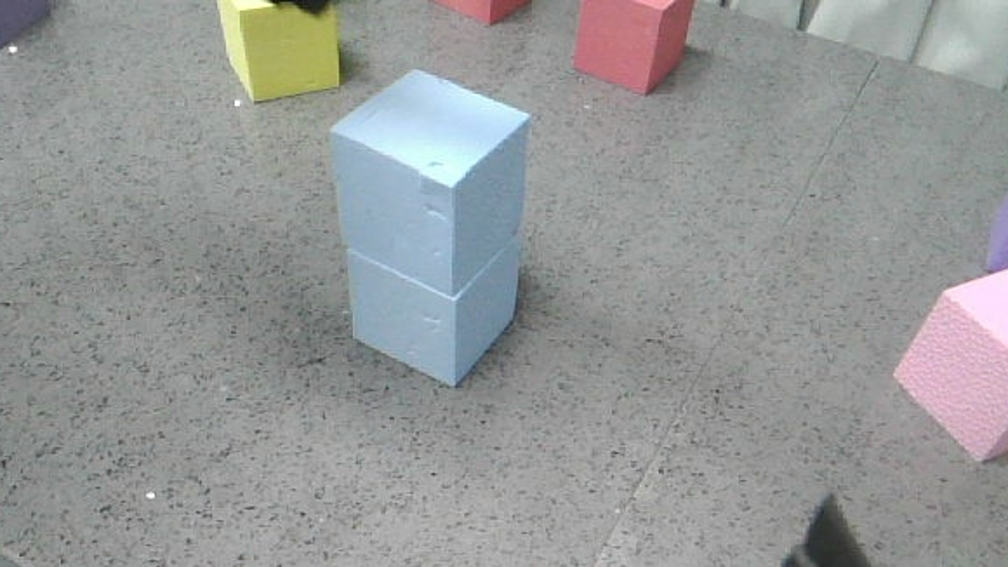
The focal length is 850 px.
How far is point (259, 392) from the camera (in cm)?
40.7
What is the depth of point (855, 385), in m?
0.434
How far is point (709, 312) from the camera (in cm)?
46.2
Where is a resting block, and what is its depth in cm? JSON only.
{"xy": [981, 366], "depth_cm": 38.9}
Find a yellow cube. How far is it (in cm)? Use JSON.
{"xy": [282, 47], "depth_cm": 54.4}
